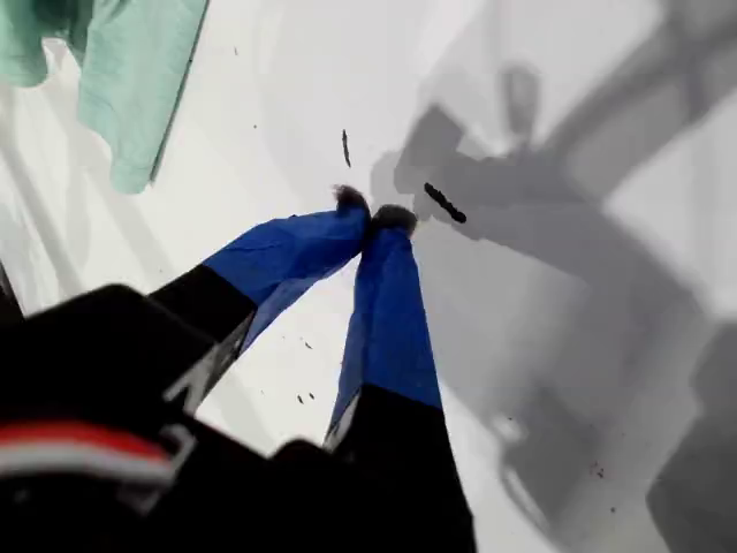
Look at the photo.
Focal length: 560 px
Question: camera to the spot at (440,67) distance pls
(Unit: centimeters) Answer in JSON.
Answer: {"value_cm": 13.3}

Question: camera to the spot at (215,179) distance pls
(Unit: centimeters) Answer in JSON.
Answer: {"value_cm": 22.6}

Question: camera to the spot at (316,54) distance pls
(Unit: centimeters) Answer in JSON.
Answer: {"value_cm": 16.2}

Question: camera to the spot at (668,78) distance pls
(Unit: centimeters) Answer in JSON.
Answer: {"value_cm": 10.1}

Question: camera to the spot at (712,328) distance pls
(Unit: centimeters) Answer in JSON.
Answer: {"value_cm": 10.9}

